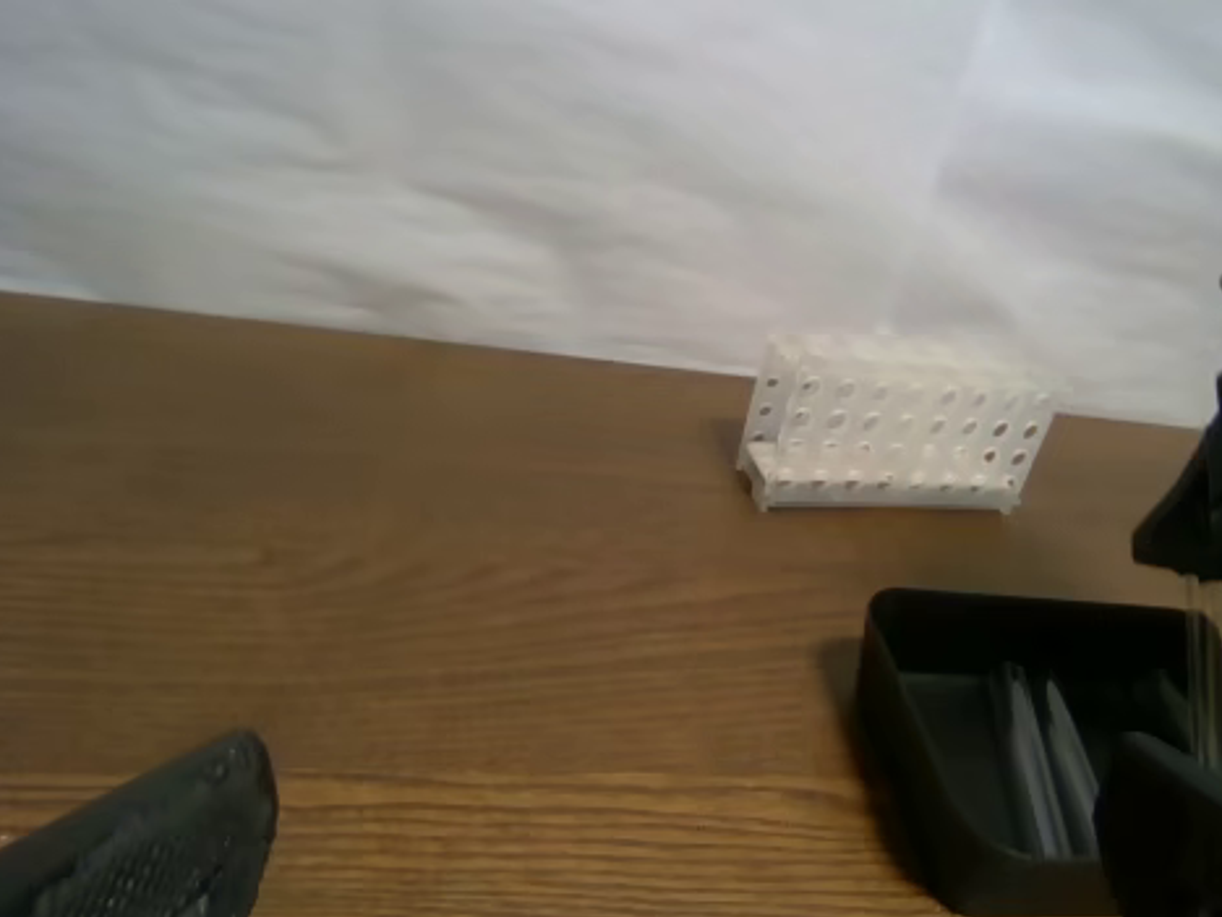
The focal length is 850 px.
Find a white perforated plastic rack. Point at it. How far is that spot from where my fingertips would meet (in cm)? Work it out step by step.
Where the fingertips would meet: pixel (681, 785), depth ~ 9.6 cm
White perforated plastic rack: pixel (896, 421), depth ~ 49.3 cm
Forward = object depth - fingertip depth = 49.3 - 9.6 = 39.7 cm
Right of the fingertips ~ 12.7 cm
Down from the fingertips ~ -6.5 cm
Straight-line distance = sqrt(forward**2 + right**2 + down**2) = sqrt(39.7**2 + 12.7**2 + (-6.5)**2) = 42.2 cm
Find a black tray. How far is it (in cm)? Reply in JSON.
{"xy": [943, 638], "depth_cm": 38.2}
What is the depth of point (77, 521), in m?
0.384
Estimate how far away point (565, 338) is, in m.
0.626
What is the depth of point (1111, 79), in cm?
58.2
